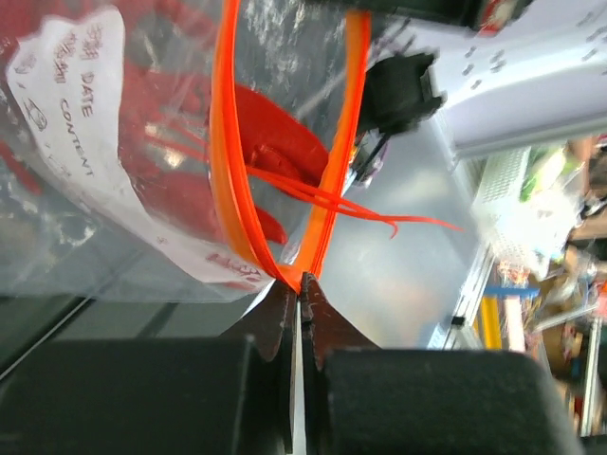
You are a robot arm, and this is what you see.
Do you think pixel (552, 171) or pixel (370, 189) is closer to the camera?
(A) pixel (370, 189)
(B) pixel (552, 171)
A
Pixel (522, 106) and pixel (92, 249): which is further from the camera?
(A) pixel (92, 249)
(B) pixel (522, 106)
B
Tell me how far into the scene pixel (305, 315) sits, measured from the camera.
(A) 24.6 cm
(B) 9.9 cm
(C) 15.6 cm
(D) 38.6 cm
B
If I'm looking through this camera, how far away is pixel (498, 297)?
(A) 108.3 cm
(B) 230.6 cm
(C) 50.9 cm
B
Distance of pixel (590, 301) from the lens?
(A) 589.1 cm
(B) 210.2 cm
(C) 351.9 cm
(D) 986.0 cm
C
